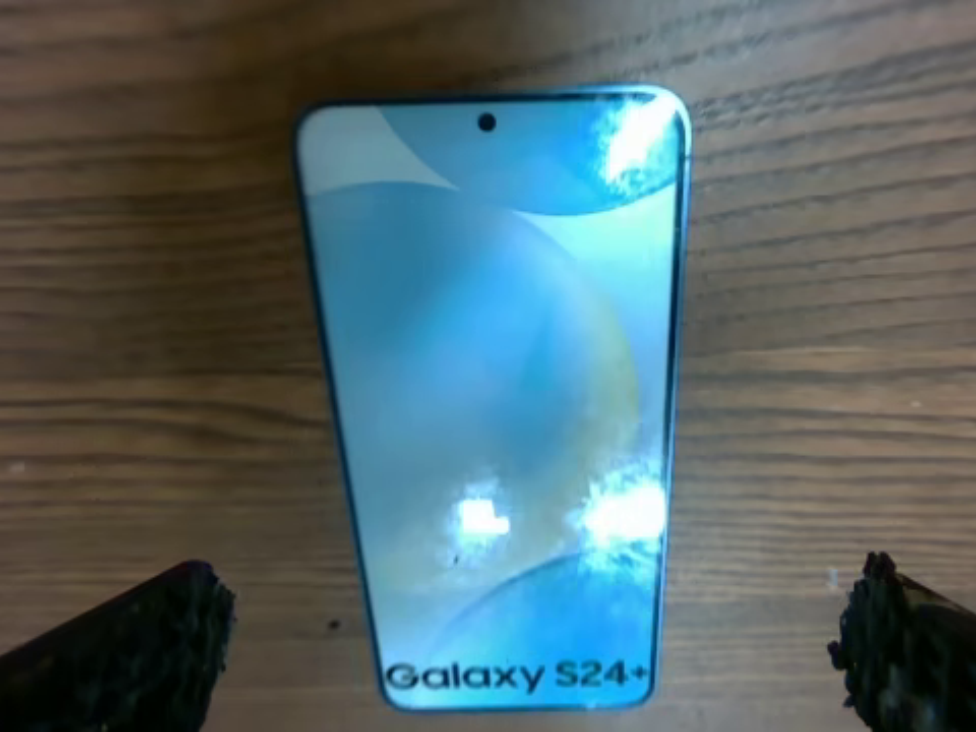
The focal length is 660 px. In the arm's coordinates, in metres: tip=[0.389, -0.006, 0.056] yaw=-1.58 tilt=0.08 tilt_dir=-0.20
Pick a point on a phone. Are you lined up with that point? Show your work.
Phone: pixel (493, 204)
Going straight down, the gripper lands at: (539, 424)
Gap right in the image ≈ -0.009 m
Gap up in the image ≈ 0.048 m
Image right, in the arm's axes = (cos(yaw), sin(yaw)) = (cos(-1.58), sin(-1.58)) = (-0.009, -1.000)
Image up, in the arm's axes = (-sin(yaw), cos(yaw)) = (1.000, -0.009)
Move = gap right * image right + gap up * image up = -0.009 * (-0.009, -1.000) + 0.048 * (1.000, -0.009) = (0.048, 0.009) m
Target = tip + move = (0.389, -0.006) + (0.048, 0.009) = (0.437, 0.003) m
Length of the move = sqrt(0.048^2 + 0.009^2) = 0.049 m
Lined up (within 0.02 m)? 0.049 >= 0.02, so no
